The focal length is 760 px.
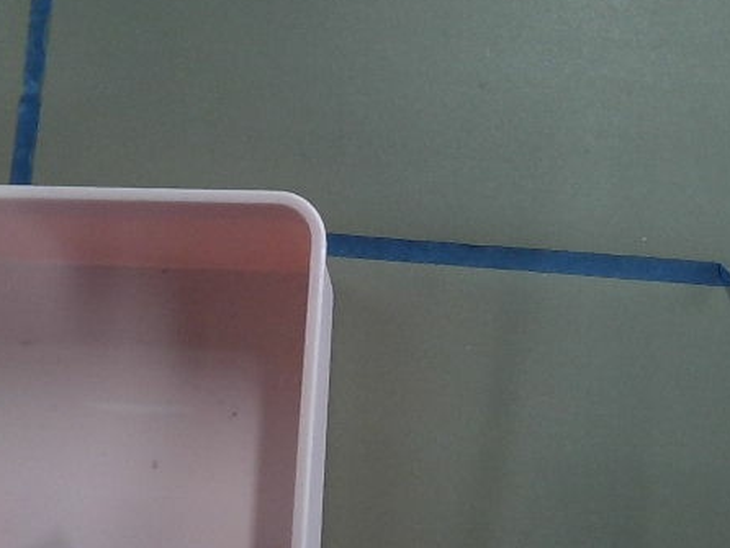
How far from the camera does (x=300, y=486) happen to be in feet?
0.716

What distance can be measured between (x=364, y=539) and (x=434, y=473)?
0.132ft

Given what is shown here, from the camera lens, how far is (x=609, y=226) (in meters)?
0.324

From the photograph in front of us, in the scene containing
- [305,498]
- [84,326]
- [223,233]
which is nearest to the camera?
[305,498]

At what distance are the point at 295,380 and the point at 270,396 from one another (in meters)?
0.013

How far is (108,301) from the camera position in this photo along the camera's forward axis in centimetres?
33.4

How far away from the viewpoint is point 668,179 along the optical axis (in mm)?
324

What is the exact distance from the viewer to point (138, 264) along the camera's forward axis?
331mm

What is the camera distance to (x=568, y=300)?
321 mm

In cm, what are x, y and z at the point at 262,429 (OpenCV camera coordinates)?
(-4.4, 6.6, 32.2)

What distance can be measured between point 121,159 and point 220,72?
5.9 centimetres

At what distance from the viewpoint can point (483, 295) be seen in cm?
32.4

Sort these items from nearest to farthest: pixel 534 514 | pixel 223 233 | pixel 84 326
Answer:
pixel 223 233, pixel 534 514, pixel 84 326

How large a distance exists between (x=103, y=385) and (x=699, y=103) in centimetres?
28.5

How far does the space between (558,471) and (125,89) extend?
255mm

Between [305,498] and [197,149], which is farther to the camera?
[197,149]

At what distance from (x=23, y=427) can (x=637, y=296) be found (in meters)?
0.270

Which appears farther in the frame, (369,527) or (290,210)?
(369,527)

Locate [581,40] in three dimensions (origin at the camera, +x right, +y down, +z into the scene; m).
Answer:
(0.095, -0.103, 0.335)

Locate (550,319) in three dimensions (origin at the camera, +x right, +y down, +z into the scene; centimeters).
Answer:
(7.9, 2.0, 32.0)

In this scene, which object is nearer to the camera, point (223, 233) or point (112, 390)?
point (223, 233)

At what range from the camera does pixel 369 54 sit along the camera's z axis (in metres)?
0.342

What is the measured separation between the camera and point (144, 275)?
0.335m
